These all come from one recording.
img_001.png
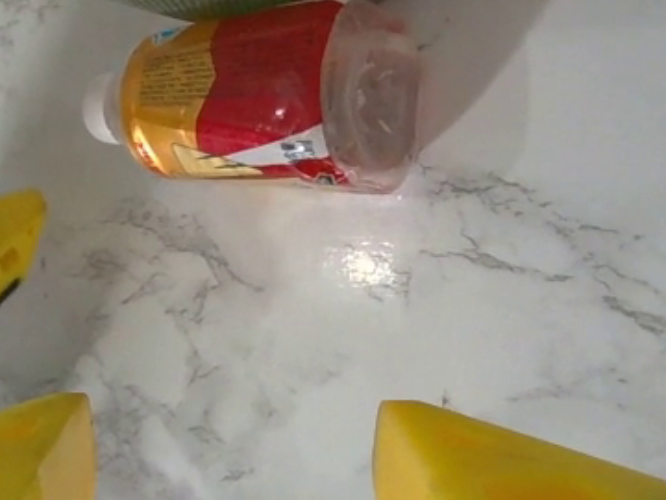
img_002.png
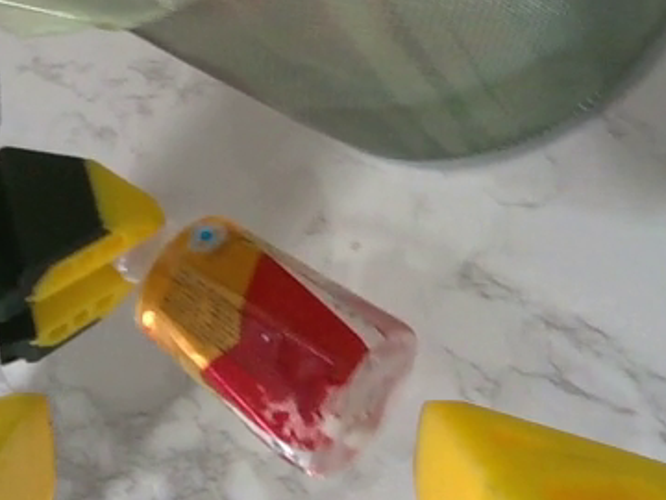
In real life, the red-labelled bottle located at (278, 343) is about 12 centimetres long.
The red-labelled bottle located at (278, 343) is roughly 5 centimetres across.
